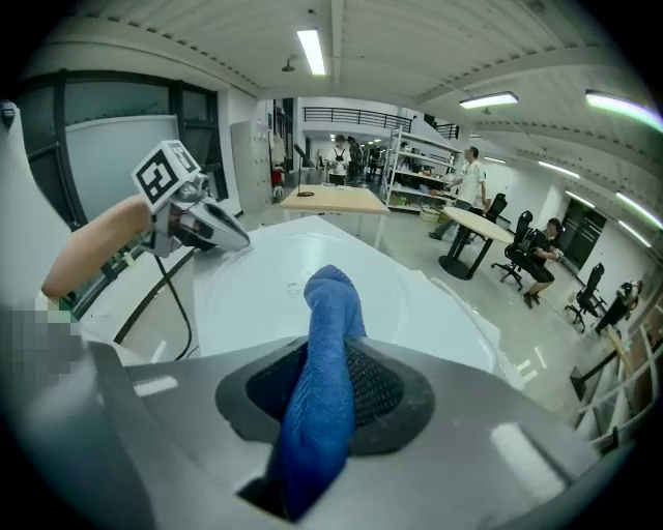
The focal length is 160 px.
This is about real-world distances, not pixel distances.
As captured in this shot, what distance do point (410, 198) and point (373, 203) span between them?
297.0cm

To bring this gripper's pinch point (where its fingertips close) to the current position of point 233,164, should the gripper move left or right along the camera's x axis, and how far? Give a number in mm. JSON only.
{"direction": "left", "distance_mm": 1808}

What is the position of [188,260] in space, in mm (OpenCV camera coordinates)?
(-2046, 9, 1787)

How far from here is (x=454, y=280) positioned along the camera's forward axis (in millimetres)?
1719

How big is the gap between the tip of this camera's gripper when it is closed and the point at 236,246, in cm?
20.9

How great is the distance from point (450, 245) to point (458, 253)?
2.103 feet

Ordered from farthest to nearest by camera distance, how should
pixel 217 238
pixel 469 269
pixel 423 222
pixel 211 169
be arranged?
pixel 423 222 → pixel 211 169 → pixel 469 269 → pixel 217 238

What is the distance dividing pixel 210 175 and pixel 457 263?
4.56 m

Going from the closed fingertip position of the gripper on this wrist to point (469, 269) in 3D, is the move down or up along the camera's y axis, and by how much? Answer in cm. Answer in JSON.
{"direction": "down", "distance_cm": 9.4}

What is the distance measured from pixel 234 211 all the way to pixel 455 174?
207.13 inches

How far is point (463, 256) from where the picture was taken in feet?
7.17

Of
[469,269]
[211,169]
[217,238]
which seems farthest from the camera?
[211,169]

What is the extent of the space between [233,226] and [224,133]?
3373 millimetres

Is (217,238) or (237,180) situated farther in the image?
(237,180)

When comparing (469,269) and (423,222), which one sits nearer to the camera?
(469,269)

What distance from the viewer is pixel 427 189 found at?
3.38 metres

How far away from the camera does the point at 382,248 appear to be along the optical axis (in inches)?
87.70

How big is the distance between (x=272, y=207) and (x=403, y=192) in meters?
3.24

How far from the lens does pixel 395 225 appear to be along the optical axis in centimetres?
296.9

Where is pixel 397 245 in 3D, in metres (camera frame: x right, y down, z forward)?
(1.065, -0.221, 2.337)

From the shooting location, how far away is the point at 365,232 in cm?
262.5

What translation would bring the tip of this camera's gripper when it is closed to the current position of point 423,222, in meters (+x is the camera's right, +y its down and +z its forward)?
(2.201, -0.942, 3.180)

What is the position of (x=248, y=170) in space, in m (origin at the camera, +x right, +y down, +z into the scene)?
(-1.535, -1.684, 2.491)

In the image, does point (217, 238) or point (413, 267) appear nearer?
point (217, 238)

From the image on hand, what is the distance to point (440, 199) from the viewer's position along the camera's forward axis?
11.677 ft

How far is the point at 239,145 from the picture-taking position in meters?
2.20

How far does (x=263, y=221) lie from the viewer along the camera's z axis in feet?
9.11
